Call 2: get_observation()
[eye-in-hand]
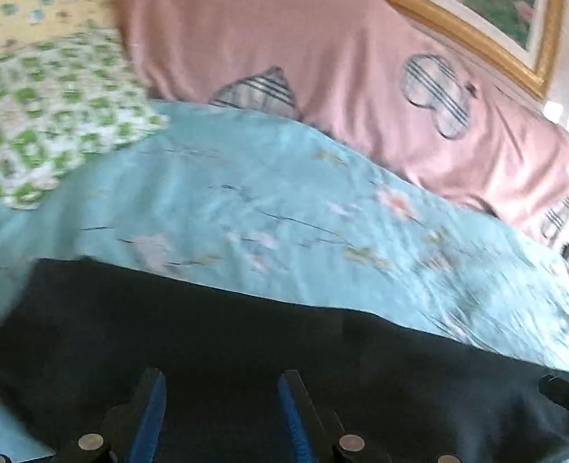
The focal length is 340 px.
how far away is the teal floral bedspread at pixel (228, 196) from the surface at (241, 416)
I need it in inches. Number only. 12.2
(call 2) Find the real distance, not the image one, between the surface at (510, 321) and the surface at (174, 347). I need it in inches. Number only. 18.5
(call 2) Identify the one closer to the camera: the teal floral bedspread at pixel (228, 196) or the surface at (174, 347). surface at (174, 347)
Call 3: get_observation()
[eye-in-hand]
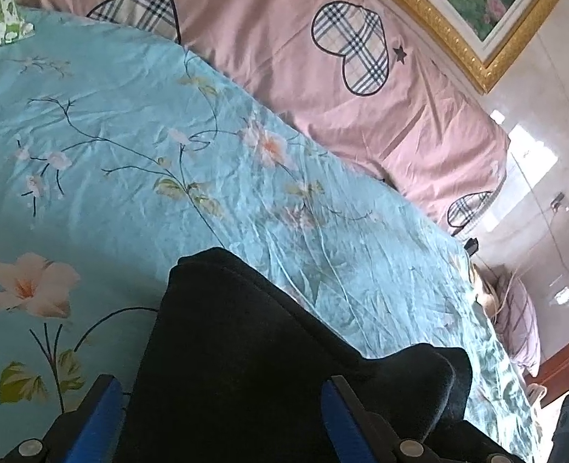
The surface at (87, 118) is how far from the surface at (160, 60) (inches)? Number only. 8.6
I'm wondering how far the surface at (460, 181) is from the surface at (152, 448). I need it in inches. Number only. 36.9
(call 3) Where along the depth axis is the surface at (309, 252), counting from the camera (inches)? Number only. 16.0
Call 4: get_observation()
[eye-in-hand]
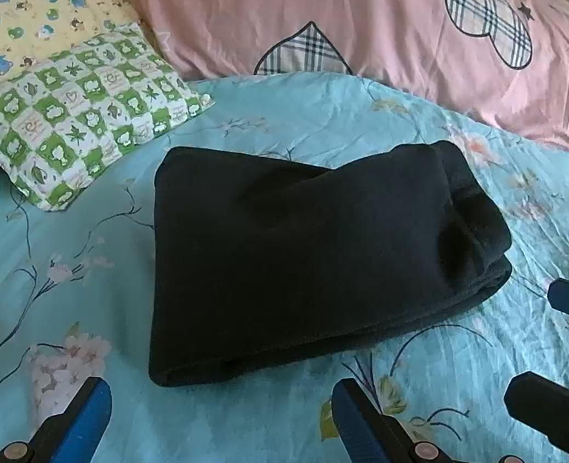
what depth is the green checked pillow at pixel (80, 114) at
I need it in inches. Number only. 14.5
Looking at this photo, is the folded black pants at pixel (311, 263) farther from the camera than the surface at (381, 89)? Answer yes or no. No.
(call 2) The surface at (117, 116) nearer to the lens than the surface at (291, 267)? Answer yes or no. No.
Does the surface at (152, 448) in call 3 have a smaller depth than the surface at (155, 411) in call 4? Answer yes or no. Yes.
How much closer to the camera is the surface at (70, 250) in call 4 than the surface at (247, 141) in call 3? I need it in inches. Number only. 10.0
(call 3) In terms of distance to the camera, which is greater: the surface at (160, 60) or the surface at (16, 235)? surface at (160, 60)
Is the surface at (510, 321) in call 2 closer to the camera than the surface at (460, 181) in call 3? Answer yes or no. Yes.
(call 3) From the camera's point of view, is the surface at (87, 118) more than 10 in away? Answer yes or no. Yes.
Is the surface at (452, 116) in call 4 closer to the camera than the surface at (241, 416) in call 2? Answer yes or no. No.
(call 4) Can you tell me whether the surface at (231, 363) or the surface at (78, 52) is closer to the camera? surface at (231, 363)
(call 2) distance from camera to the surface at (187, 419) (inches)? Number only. 6.1
